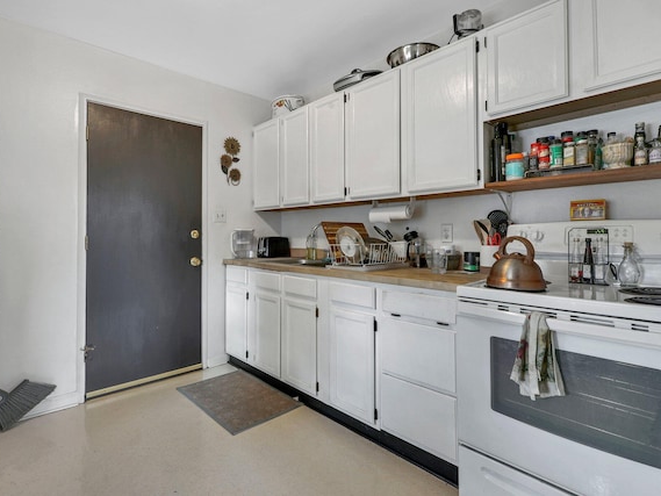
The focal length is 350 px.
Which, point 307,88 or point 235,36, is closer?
point 235,36

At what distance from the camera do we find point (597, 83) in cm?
146

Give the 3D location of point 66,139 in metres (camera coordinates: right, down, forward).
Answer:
(-1.78, -0.73, 2.34)

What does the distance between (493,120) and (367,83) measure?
88cm

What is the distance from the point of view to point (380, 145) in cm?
223

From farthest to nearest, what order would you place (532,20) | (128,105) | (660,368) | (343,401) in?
(128,105), (343,401), (532,20), (660,368)

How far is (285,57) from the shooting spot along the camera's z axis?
2648 millimetres

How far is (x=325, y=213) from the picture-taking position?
3117 millimetres

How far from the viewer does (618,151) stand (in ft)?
4.89

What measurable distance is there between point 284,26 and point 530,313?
7.19 ft

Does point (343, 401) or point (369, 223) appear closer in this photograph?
point (343, 401)

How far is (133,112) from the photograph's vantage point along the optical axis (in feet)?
8.62

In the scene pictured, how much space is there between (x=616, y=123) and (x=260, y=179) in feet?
8.28

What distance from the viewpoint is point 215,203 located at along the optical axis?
10.1 ft

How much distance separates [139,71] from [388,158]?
2042 mm

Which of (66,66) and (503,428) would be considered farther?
(66,66)

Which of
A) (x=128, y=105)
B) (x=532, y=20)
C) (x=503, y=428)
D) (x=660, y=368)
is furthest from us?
(x=128, y=105)

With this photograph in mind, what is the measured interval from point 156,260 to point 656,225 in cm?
300

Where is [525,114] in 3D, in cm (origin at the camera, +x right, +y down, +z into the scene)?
(96, -65, 173)

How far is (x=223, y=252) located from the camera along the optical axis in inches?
123

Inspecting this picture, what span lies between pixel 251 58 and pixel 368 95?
1.04m

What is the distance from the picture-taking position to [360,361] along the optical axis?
1.95 m

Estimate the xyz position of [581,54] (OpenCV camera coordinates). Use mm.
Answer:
(1060, -820, 1493)
